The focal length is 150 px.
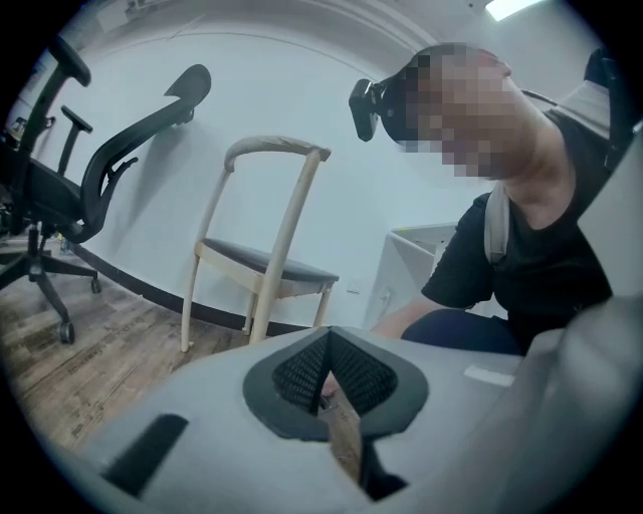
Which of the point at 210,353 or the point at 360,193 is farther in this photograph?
the point at 360,193

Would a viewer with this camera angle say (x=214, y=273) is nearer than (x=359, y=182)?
Yes

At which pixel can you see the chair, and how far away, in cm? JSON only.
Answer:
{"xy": [266, 266], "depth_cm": 28.0}

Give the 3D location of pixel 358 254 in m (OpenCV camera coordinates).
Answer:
(0.196, -0.007, 0.866)

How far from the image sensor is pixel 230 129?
609mm

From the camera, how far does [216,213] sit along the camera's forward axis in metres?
0.627

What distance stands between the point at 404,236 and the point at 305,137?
2.803 feet

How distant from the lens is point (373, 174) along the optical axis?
2.903ft

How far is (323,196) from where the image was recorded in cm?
78.9

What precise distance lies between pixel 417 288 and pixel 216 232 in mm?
1344

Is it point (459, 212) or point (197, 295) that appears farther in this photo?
point (459, 212)

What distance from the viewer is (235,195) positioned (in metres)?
0.652

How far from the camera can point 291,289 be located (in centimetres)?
31.5

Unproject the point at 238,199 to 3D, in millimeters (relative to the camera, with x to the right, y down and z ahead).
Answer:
(-417, -276, 658)

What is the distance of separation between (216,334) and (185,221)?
559mm

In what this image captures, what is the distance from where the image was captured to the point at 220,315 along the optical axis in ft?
2.083

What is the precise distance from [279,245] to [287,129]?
2.787ft

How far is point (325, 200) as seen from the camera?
79.4 cm
